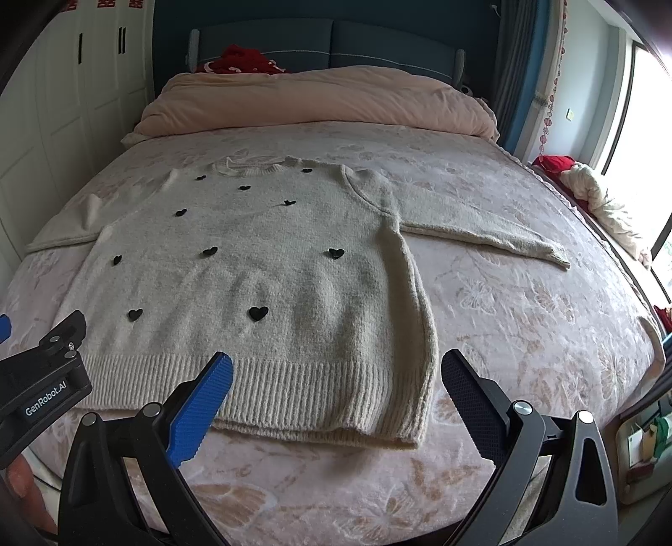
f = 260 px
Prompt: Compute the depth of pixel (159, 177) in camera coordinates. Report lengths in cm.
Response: 45.0cm

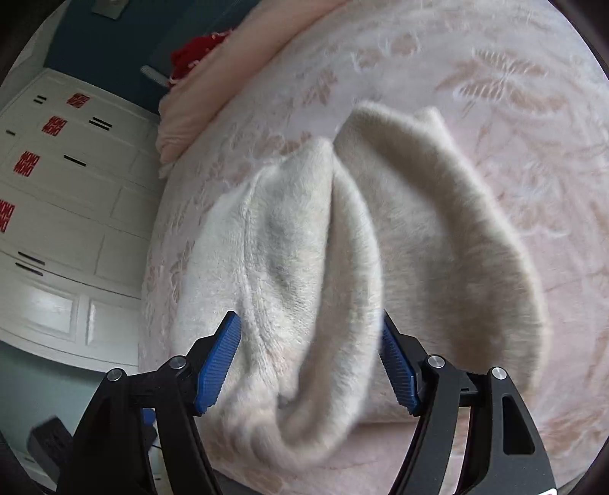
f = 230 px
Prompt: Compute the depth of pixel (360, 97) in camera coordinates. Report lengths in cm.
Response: 22.4cm

